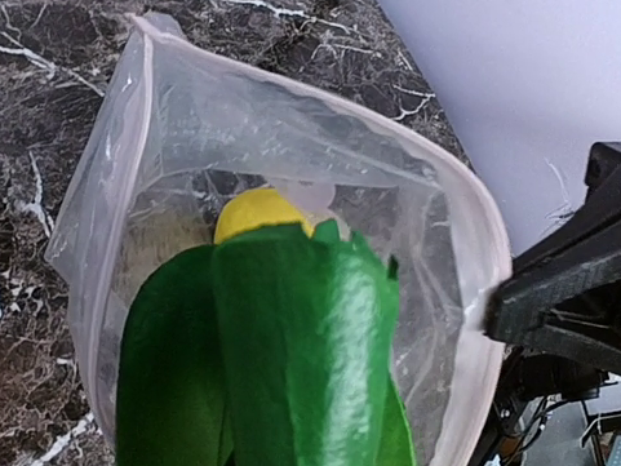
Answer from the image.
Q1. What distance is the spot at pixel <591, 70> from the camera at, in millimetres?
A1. 577

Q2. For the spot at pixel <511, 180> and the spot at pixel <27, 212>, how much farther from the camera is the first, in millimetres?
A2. 462

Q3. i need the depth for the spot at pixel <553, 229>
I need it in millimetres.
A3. 699

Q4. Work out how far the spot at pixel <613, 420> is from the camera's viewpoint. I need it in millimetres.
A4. 672

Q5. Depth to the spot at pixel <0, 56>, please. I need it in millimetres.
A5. 283

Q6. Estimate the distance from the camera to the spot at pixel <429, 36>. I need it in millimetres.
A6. 759

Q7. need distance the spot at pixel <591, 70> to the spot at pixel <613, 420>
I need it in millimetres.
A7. 641

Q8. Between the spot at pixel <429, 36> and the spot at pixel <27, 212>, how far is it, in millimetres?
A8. 739

